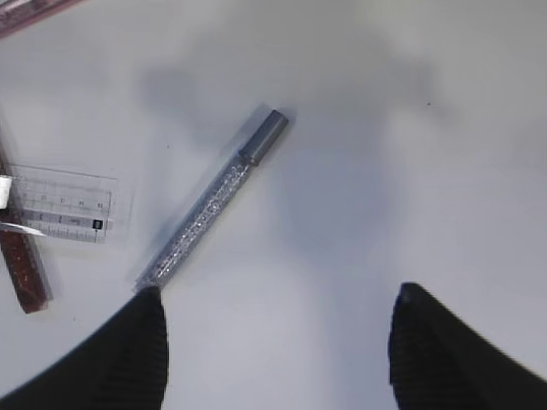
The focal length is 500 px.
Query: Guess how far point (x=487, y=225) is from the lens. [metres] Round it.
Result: Its depth is about 0.29 m.
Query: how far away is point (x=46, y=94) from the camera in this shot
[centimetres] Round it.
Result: Its depth is about 28 cm.
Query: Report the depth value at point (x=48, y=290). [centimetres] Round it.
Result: Around 29 cm.
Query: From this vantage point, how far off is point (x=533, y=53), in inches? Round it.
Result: 11 in or so.
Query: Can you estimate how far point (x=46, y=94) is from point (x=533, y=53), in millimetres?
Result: roughly 278 mm
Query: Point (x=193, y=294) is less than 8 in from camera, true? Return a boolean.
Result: False
